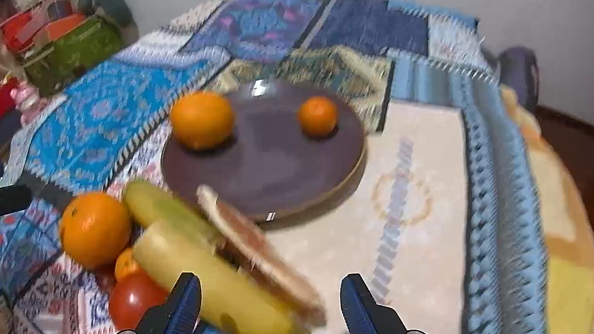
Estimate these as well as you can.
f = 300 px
If the cut citrus slice at x=263, y=254 got shoved away from the red tomato at x=133, y=299, would it move to the right from the camera's view?
Answer: yes
If a laser pointer's dot moved from the red tomato at x=133, y=299 to the cut citrus slice at x=263, y=254 on a screen displaying this picture, would it travel right or left?
Answer: right
Which of the cut citrus slice at x=263, y=254 or the small mandarin at x=318, y=115 could a straight wire from the camera reach only using the longer length?
Answer: the small mandarin
